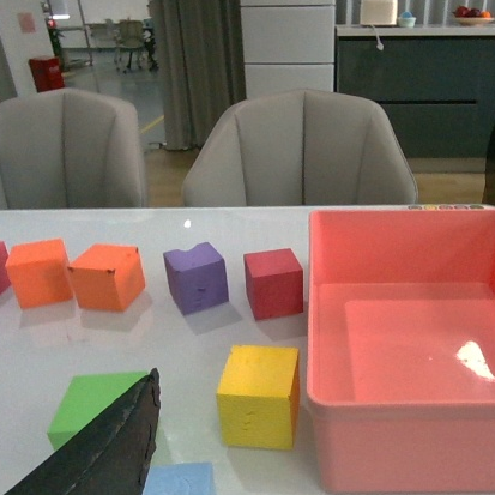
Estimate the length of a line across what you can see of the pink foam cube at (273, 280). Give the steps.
Physical size ≈ 8.0 cm
Endpoints: (270, 250), (278, 315)
Apparent size = √((278 - 270)² + (315 - 250)²) = 65 px
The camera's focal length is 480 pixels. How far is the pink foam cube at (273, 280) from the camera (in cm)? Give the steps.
Depth = focal length · physical size / apparent size = 480 · 8.0 / 65 = 59.1 cm
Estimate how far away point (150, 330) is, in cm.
56.0
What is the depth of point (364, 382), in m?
0.475
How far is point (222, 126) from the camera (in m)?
1.038
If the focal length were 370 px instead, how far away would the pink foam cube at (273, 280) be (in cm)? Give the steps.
Depth = focal length · physical size / apparent size = 370 · 8.0 / 65 = 45.5 cm
